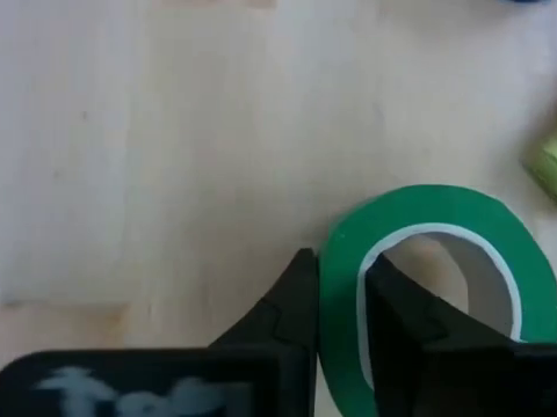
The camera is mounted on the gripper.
The green tape roll @ (525, 291) — depth? Measure in centimeters.
about 9.0 cm
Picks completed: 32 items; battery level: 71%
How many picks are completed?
32 items
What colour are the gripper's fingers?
Black
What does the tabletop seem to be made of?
Light wood
the depth at the surface at (174, 38)? Measure in centimeters.
about 12.1 cm
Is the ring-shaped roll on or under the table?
On
Find the depth of the surface at (60, 327). Measure in centimeters.
about 11.6 cm
